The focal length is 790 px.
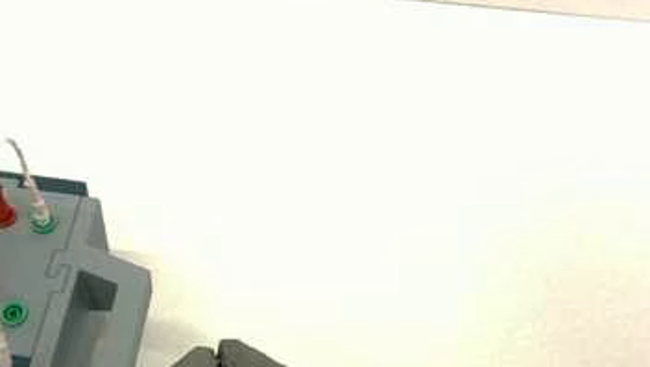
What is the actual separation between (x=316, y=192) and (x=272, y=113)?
0.076m

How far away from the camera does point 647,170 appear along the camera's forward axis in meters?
0.585

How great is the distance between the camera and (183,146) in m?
0.544

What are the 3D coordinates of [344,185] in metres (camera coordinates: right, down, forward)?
(0.010, 0.002, 0.539)

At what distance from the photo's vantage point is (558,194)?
559mm

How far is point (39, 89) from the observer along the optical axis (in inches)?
22.14

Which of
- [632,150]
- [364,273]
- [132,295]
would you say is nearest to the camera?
[132,295]

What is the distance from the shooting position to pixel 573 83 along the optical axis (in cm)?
62.9

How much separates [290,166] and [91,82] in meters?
0.165

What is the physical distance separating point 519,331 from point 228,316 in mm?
172

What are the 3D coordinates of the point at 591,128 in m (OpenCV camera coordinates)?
(0.181, -0.037, 0.603)

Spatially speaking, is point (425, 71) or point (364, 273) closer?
point (364, 273)

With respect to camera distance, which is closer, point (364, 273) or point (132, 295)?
point (132, 295)

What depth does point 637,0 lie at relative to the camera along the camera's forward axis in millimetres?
669

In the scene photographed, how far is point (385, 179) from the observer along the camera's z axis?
0.547 m

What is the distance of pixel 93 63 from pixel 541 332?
1.192ft

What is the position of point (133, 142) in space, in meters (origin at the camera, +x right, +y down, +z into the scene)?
(-0.135, -0.029, 0.540)

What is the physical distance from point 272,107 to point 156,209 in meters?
0.121

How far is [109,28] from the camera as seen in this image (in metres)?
0.609

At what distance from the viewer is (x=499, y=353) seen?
1.568 ft

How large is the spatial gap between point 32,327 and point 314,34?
351 millimetres

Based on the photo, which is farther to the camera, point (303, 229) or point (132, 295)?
point (303, 229)

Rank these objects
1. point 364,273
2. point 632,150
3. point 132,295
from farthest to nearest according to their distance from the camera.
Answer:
1. point 632,150
2. point 364,273
3. point 132,295
